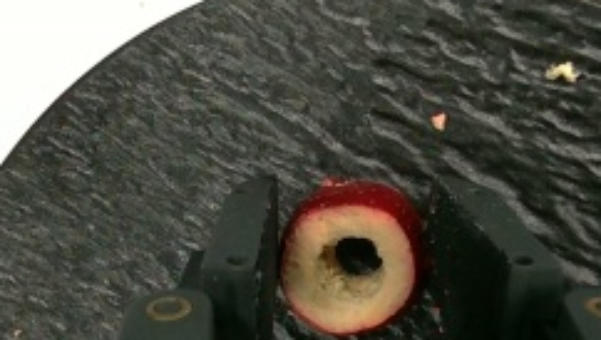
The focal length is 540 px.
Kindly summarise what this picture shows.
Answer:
The picture shows a cored piece of red-skinned fruit between the jaws of a dark gripper, above a black textured surface.
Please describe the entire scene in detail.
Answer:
A piece of red-skinned fruit with pale flesh and a dark hole through its centre sits between the two dark jaws of a gripper. Beneath it is a black, textured surface with a curved edge, on which a few small crumbs or fragments are scattered. A plain white area is visible in the upper left corner.
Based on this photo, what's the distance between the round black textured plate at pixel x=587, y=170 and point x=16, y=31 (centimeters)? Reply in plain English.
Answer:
Somewhere around 15.9 cm.
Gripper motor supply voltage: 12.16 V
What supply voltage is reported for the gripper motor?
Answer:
12.16 V
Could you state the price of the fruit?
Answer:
That cannot be determined from the photo.
